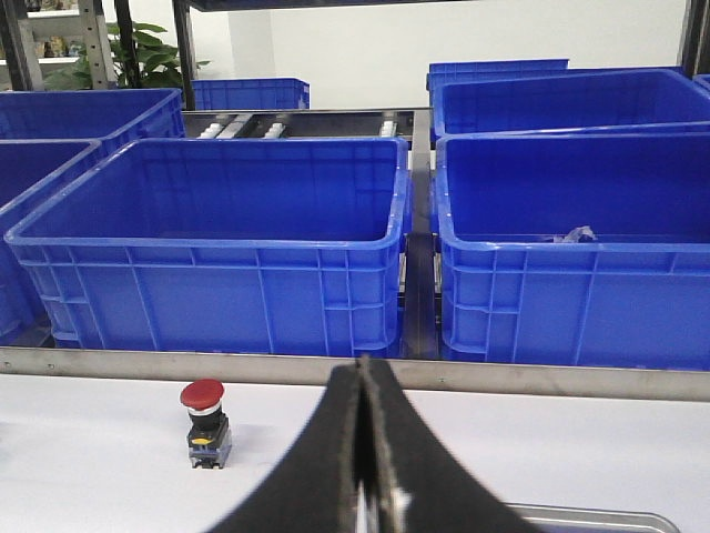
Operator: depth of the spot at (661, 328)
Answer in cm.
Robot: 54
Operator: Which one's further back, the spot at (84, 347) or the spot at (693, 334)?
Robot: spot at (84, 347)
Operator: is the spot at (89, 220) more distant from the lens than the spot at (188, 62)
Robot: no
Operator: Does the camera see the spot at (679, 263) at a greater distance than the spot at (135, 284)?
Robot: no
